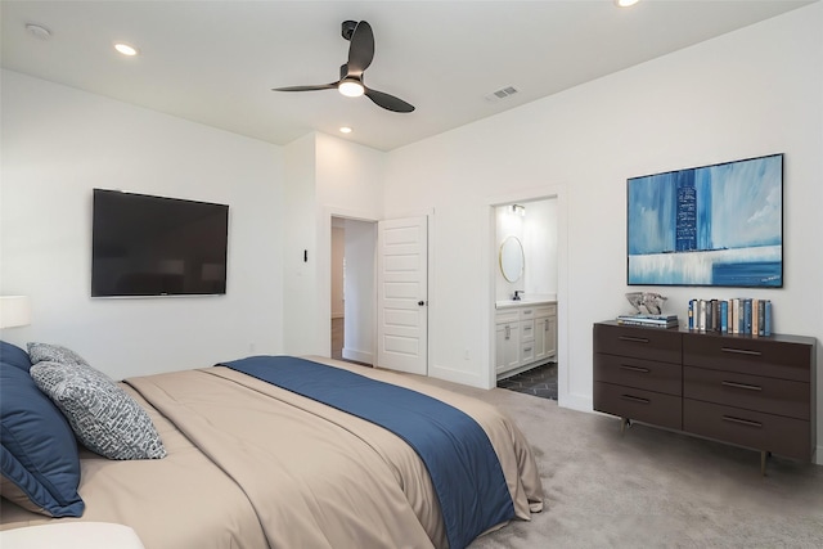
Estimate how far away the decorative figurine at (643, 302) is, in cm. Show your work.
Opposite edges: (625, 297), (667, 299)
Actual size ≈ 32.5 cm
Apparent size = √((667 − 625)² + (299 − 297)²) = 42 px
Focal length ≈ 390 px
Depth = focal length × actual size / apparent size = 390 × 32.5 / 42 = 301.8 cm
